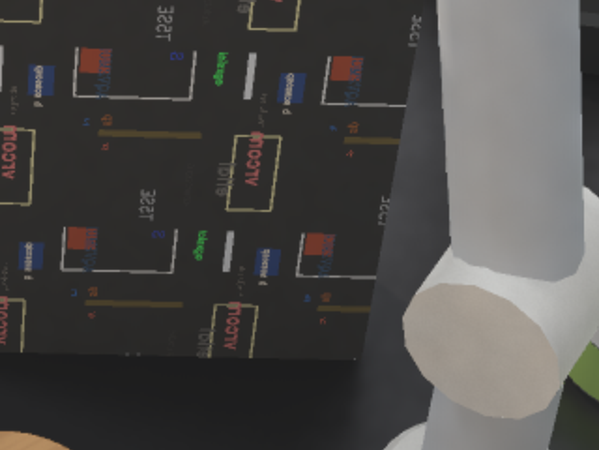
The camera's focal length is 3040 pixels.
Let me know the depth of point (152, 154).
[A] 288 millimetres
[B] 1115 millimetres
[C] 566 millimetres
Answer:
B
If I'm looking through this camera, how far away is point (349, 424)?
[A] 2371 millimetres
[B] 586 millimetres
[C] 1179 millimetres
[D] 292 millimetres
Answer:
C
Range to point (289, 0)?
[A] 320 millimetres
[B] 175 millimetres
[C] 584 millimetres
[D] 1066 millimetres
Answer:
D
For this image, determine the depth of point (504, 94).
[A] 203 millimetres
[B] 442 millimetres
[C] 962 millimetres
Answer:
C
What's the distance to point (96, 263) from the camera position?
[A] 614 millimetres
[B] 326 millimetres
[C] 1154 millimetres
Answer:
C
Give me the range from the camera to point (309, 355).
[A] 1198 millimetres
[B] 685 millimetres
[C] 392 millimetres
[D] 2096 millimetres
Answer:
A
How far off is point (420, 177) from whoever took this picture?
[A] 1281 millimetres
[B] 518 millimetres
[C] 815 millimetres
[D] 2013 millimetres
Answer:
A
